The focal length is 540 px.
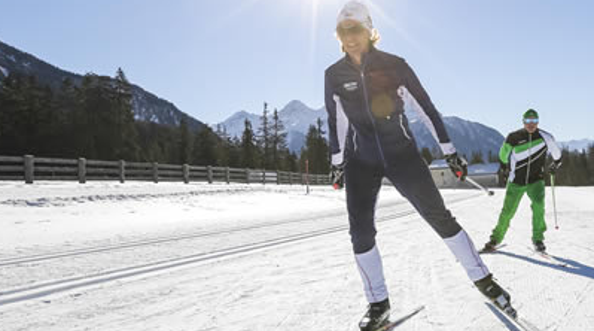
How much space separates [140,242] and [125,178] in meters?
20.9

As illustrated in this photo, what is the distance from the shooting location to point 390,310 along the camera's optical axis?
388 centimetres

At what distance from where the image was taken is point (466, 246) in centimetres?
364

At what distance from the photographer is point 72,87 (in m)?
65.8

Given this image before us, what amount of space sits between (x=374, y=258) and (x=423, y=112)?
42.9 inches

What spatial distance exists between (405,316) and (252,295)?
1.36 metres

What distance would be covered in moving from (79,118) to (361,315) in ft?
194

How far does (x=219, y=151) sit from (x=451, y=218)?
246 ft

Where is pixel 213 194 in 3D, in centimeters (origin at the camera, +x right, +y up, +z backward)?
(-322, -112, -2421)

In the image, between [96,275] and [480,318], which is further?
[96,275]

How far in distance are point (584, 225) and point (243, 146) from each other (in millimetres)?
74073

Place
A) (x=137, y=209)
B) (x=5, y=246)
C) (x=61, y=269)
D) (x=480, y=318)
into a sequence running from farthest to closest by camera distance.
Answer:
1. (x=137, y=209)
2. (x=5, y=246)
3. (x=61, y=269)
4. (x=480, y=318)

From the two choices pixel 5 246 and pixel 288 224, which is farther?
pixel 288 224

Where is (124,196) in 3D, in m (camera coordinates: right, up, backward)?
(-5.36, -0.89, -19.31)

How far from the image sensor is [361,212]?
3.77 metres

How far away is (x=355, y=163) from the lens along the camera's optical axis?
12.4 feet

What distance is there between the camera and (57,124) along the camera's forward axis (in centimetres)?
5580

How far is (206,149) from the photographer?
75419 mm

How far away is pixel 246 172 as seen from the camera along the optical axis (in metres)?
39.4

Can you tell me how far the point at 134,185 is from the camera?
24190 mm

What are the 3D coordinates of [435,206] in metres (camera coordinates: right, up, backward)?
(0.96, -0.27, -3.62)

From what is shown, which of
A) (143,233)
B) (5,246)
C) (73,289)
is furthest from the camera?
(143,233)

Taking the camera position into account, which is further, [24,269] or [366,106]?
[24,269]
